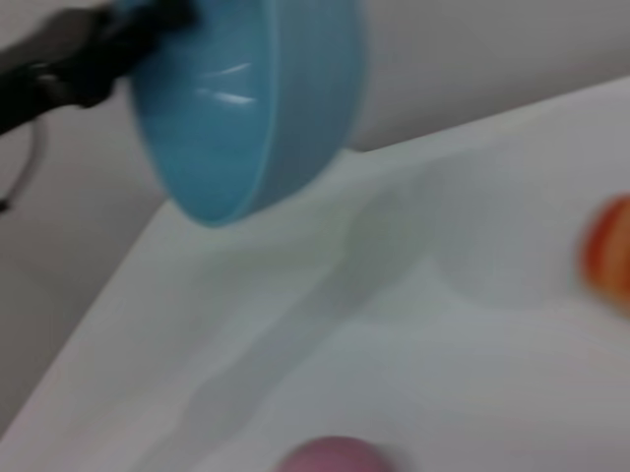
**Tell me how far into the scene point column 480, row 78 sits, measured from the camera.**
The camera is 49.0 cm from point column 480, row 78.

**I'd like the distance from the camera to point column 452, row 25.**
Close to 45.4 cm.

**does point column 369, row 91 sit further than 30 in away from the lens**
no

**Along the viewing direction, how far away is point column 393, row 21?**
I'd estimate 47.4 cm.

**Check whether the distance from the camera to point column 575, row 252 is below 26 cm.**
no

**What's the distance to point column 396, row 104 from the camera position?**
55.4 cm or so.

